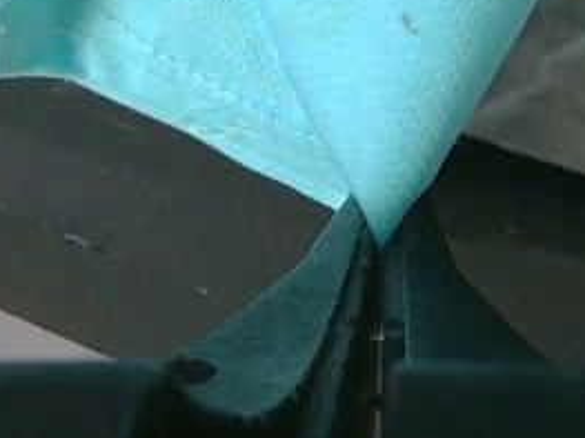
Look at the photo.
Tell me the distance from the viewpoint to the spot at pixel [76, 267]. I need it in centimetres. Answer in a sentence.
The distance from the camera to the spot at pixel [76, 267] is 23 cm.
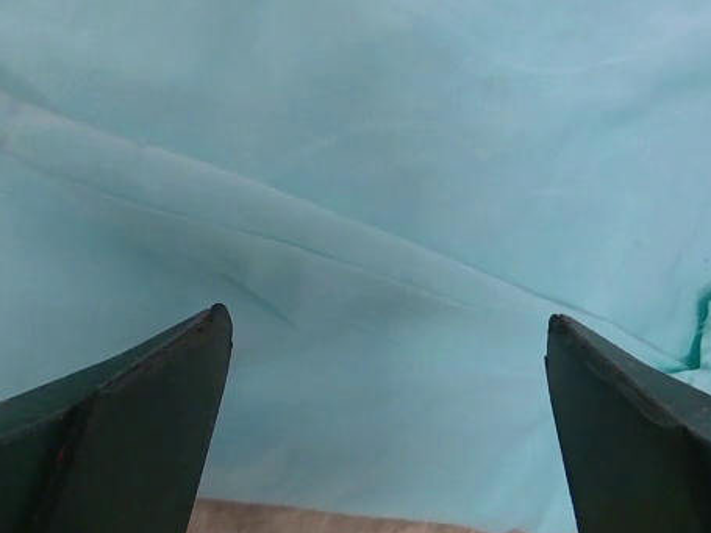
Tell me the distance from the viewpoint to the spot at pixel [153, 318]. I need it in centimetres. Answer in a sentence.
The distance from the camera to the spot at pixel [153, 318] is 21 cm.
